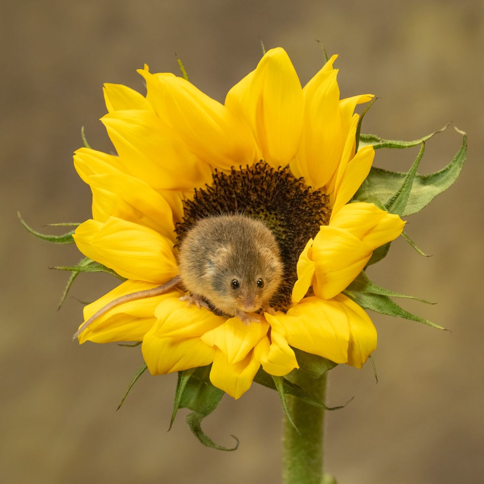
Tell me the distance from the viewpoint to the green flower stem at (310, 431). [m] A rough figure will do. Somewhere near 0.35 metres.
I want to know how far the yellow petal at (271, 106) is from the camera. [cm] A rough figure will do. Around 33 centimetres.
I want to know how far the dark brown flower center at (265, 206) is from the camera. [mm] Maybe 361 millimetres.
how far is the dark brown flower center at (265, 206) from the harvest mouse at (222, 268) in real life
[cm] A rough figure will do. 4 centimetres or so.
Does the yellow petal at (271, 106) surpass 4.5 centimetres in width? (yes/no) No
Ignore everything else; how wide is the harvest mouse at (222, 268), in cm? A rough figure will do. 3 centimetres
